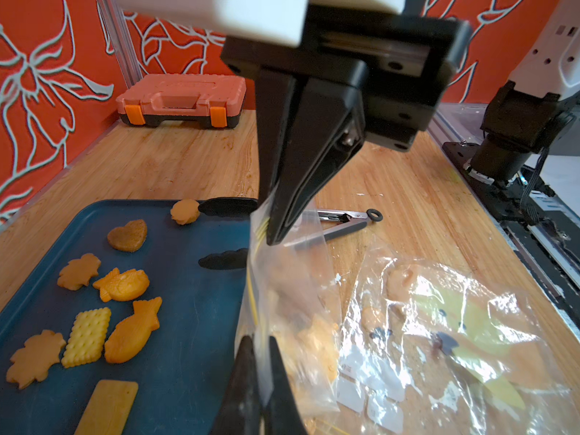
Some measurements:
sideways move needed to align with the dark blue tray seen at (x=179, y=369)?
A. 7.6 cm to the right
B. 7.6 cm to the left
B.

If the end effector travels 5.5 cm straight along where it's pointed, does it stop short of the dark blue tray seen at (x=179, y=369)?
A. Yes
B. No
A.

